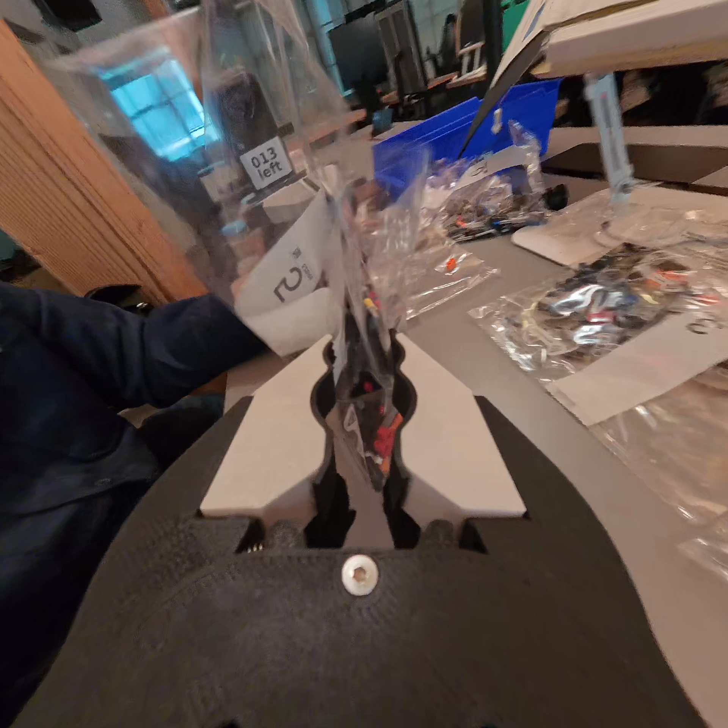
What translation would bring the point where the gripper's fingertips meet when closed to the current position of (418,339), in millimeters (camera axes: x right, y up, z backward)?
(57, 11, -170)

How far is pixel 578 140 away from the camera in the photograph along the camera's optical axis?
1.844 feet

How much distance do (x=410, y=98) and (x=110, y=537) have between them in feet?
6.57

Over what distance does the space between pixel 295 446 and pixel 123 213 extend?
76.0cm

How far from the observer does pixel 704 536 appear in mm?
149

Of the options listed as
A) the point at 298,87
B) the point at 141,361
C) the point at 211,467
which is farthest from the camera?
the point at 141,361

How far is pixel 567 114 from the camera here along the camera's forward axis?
85.82 inches

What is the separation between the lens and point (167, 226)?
10.8 centimetres

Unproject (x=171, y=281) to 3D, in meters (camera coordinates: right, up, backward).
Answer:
(-0.422, 0.181, -0.668)

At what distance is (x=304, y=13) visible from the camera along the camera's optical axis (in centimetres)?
482.9

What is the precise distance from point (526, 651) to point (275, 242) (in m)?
0.13

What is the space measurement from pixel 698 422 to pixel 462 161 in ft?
1.63

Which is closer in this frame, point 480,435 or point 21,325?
point 480,435

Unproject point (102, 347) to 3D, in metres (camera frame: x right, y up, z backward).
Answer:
(-0.307, 0.019, -0.358)

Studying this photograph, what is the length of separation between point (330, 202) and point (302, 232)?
15 millimetres

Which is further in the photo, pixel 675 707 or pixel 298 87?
pixel 298 87

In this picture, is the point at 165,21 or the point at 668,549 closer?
the point at 165,21

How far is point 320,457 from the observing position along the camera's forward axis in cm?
7.4

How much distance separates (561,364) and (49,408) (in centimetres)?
45.8

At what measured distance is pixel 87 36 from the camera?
158.87 inches

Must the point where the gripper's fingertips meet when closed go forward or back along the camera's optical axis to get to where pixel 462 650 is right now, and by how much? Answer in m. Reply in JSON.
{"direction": "back", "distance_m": 0.111}

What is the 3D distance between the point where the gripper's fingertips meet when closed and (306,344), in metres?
0.03

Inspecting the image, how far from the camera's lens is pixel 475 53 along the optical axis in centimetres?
244.3

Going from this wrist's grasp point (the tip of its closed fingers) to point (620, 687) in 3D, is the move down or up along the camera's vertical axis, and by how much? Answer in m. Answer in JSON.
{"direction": "down", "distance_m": 0.056}

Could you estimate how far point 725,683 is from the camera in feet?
0.39

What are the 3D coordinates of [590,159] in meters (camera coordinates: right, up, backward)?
(0.363, 0.329, -0.490)

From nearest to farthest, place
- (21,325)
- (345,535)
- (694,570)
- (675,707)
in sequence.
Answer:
(675,707) < (694,570) < (345,535) < (21,325)
